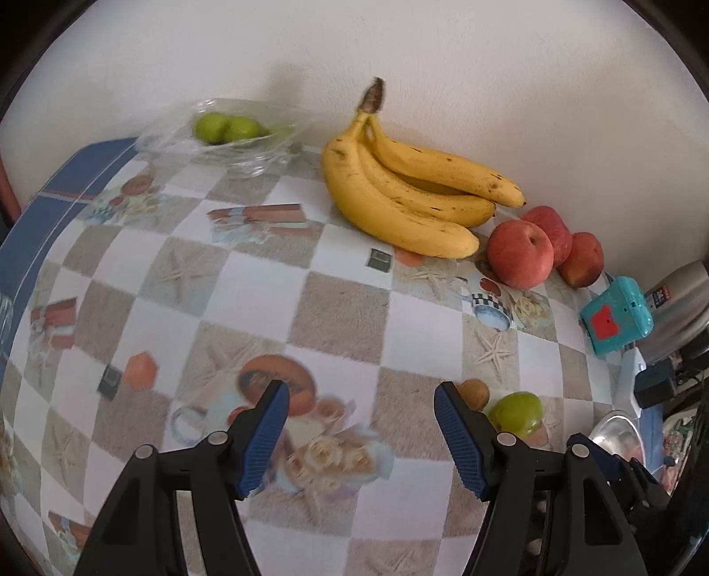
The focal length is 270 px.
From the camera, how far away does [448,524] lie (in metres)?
0.14

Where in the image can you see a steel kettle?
(678, 305)

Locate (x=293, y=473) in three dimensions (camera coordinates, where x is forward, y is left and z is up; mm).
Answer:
(142, 40, -99)

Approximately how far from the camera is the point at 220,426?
0.474ft

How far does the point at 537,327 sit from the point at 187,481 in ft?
0.98

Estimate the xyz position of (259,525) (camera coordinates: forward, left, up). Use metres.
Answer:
(0.120, 0.061, -0.131)

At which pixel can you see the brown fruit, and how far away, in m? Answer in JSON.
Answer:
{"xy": [474, 394], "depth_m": 0.168}

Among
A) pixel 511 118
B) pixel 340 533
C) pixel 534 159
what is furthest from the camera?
pixel 534 159

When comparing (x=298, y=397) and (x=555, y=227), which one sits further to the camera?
(x=555, y=227)

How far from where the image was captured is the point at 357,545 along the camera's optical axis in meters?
0.13

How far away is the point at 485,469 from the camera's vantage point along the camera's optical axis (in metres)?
0.06

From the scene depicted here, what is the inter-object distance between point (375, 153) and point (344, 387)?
0.21m

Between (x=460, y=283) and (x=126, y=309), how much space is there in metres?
0.29

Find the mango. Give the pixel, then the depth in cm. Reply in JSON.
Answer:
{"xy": [517, 414], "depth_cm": 15.6}

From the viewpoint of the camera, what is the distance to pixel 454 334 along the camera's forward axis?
21.0 cm

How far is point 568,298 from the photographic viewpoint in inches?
11.10

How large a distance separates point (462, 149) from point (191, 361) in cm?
35.3

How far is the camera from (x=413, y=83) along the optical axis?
216mm

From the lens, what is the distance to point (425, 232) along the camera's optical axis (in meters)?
0.22
